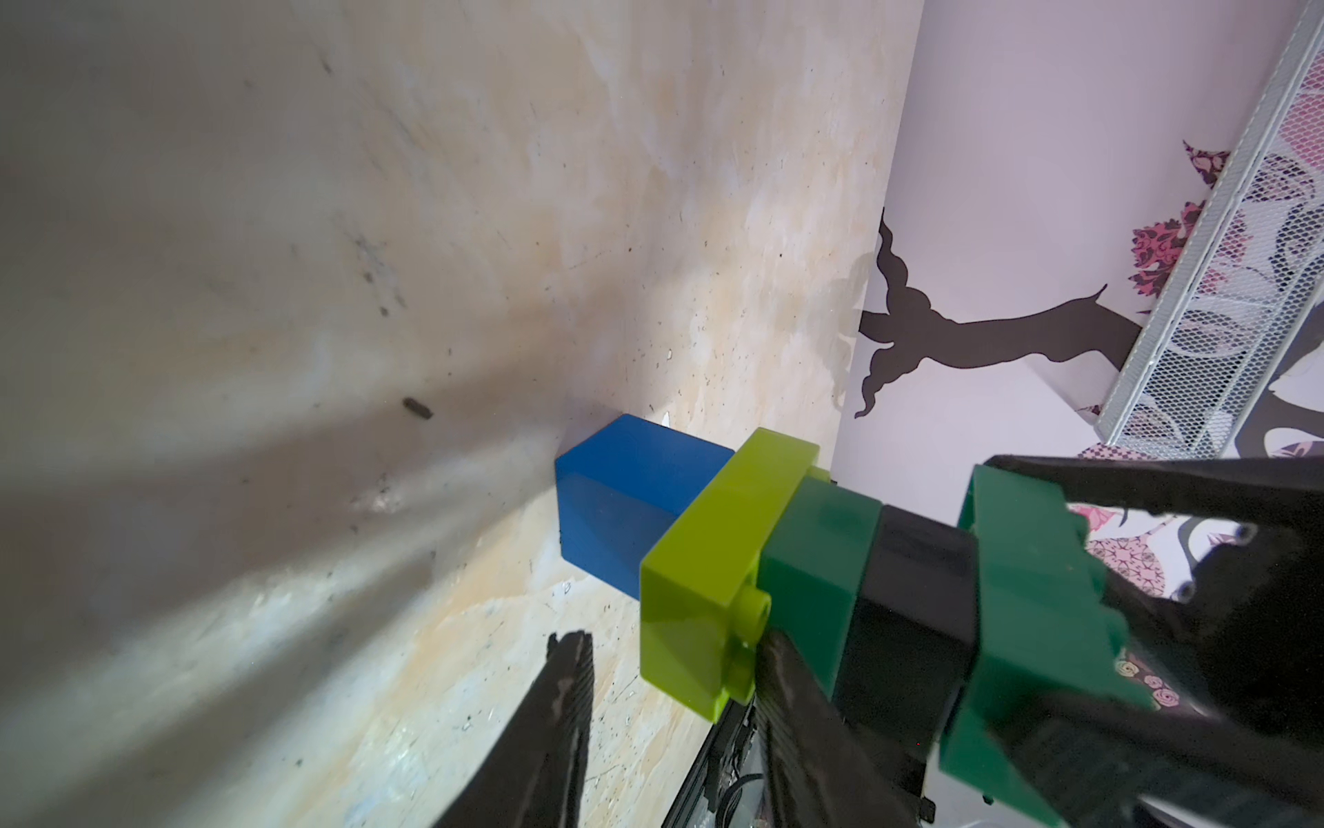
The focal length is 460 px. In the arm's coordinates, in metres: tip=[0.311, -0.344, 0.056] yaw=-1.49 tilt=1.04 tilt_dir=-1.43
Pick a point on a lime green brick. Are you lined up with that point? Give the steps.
Lime green brick: at (700, 599)
Spot straight below the gripper: (667, 659)
Error right in the image ~ 0.000 m
Error up in the image ~ 0.018 m
Image right, in the arm's axes = (cos(yaw), sin(yaw)) = (cos(-1.49), sin(-1.49)) = (0.081, -0.997)
Image up, in the arm's axes = (-sin(yaw), cos(yaw)) = (0.997, 0.081)
Move = error right * image right + error up * image up = 0.000 * (0.081, -0.997) + 0.018 * (0.997, 0.081) = (0.018, 0.001) m
Goal = tip + move = (0.311, -0.344) + (0.018, 0.001) = (0.329, -0.343) m
Distance to move = sqrt(0.018**2 + 0.001**2) = 0.018 m
Lined up (within 0.02 m)? 0.018 < 0.02, so yes
